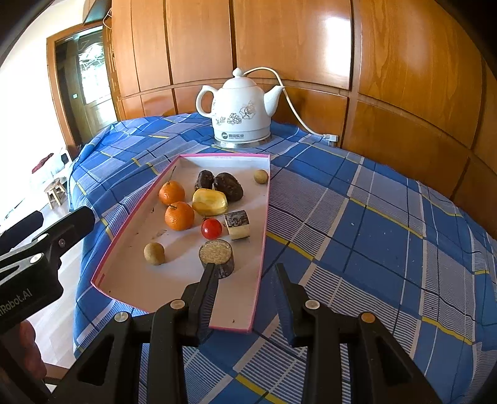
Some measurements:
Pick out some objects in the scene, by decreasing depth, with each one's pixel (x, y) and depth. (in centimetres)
kettle base: [255, 143], 43.9 cm
white electric kettle: [241, 114], 38.3 cm
small brown round fruit: [260, 176], 31.3 cm
dark brown fruit: [205, 179], 27.2 cm
orange fruit: [172, 192], 27.1 cm
dark brown fruit: [225, 183], 27.0 cm
yellow fruit: [206, 202], 25.3 cm
orange fruit: [179, 216], 22.9 cm
red tomato: [211, 228], 22.6 cm
cut vegetable chunk: [237, 223], 21.6 cm
white tray: [123, 274], 20.1 cm
small brown round fruit: [154, 252], 19.9 cm
cut vegetable chunk: [219, 252], 19.1 cm

